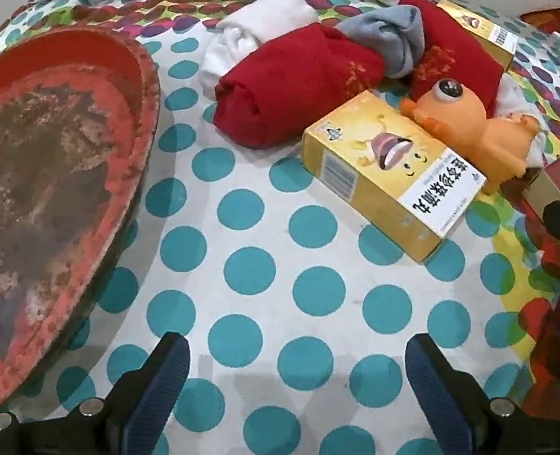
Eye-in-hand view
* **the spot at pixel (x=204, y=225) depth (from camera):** 17.2 centimetres
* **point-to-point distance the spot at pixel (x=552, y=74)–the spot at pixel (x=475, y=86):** 20.3 centimetres
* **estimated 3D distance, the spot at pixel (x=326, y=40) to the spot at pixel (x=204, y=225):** 12.2 centimetres
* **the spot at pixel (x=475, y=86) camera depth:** 17.5 centimetres
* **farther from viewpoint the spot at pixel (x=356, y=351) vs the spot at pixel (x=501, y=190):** the spot at pixel (x=501, y=190)
